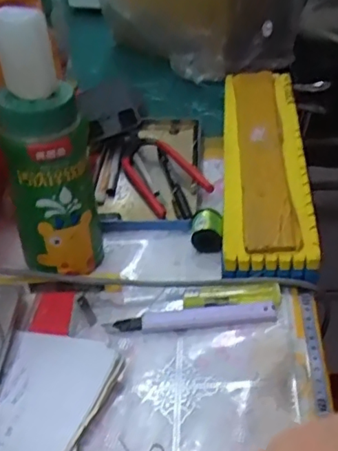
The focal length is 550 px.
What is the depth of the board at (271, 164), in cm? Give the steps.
Edge pixels: (271, 72), (271, 275)
True size ≈ 20.2 cm
Apparent size = 275 − 72 = 203 px
Depth = focal length × true size ÷ apparent size = 550 × 20.2 ÷ 203 = 54.7 cm
